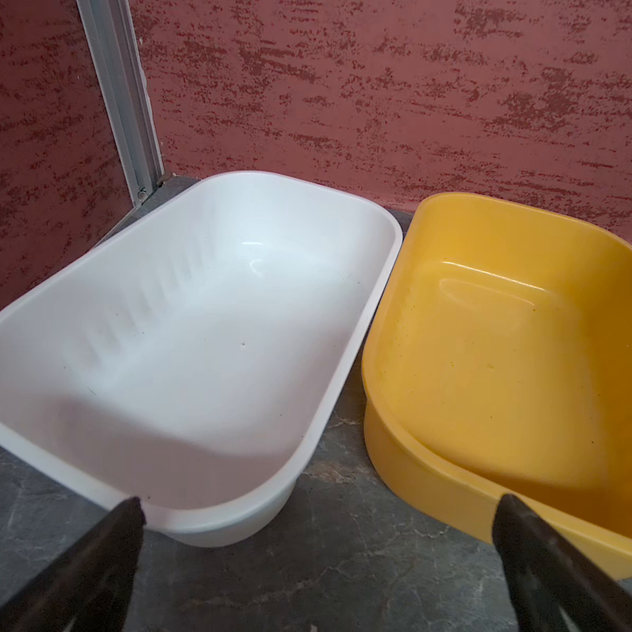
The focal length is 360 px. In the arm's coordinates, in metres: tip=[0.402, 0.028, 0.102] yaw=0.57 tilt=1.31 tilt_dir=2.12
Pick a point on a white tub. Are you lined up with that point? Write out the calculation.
White tub: pixel (155, 376)
Where the gripper would land if lowered straight down: (300, 607)
Gap right in the picture ≈ -0.096 m
Gap up in the picture ≈ 0.109 m
Picture right, in the arm's axes = (cos(yaw), sin(yaw)) = (cos(0.57), sin(0.57)) = (0.842, 0.540)
Picture up, in the arm's axes = (-sin(yaw), cos(yaw)) = (-0.540, 0.842)
Move = gap right × picture right + gap up × picture up = -0.096 × (0.842, 0.540) + 0.109 × (-0.540, 0.842) = (-0.140, 0.040) m
Target = tip + move = (0.402, 0.028) + (-0.140, 0.040) = (0.262, 0.068) m
Length of the move = √((-0.140)² + 0.040²) = 0.146 m
Lined up (within 0.02 m)? 0.146 ≥ 0.02, so no
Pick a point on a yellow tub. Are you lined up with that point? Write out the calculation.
Yellow tub: pixel (537, 383)
Where the gripper would land if lowered straight down: (300, 607)
Gap right in the picture ≈ 0.159 m
Gap up in the picture ≈ 0.115 m
Picture right, in the arm's axes = (cos(yaw), sin(yaw)) = (cos(0.57), sin(0.57)) = (0.842, 0.540)
Picture up, in the arm's axes = (-sin(yaw), cos(yaw)) = (-0.540, 0.842)
Move = gap right × picture right + gap up × picture up = 0.159 × (0.842, 0.540) + 0.115 × (-0.540, 0.842) = (0.072, 0.183) m
Target = tip + move = (0.402, 0.028) + (0.072, 0.183) = (0.474, 0.211) m
Length of the move = √(0.072² + 0.183²) = 0.197 m
Lined up (within 0.02 m)? 0.197 ≥ 0.02, so no
